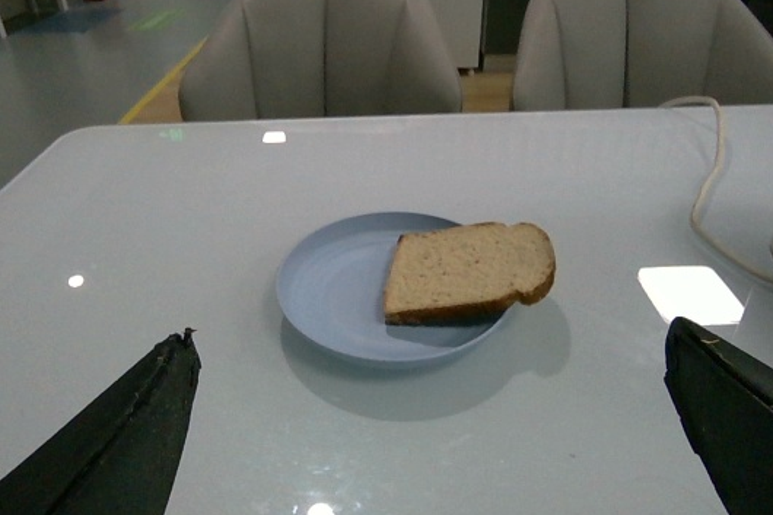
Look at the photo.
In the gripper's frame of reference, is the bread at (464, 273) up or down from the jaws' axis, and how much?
0.216 metres down
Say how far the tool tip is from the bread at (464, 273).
0.378 metres
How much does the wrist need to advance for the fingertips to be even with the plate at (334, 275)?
0.344 metres
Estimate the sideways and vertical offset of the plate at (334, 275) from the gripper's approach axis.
0.033 metres left, 0.250 metres down
